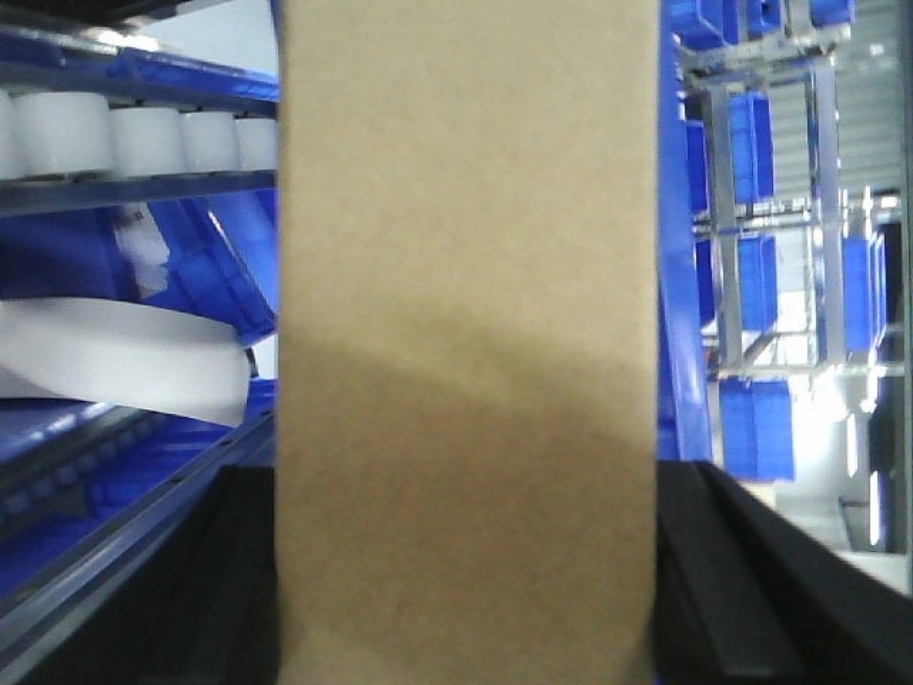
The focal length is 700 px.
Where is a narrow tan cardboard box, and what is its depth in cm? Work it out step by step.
Pixel: (471, 149)
Edge pixels: (281, 342), (654, 342)
Span in the image = 654 - 281 = 373 px
Real span ≈ 4.9 cm
Depth = focal length · real span / span in the image = 700 · 4.9 / 373 = 9.2 cm
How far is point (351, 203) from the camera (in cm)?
9.3
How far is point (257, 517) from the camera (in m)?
0.097
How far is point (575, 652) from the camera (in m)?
0.091
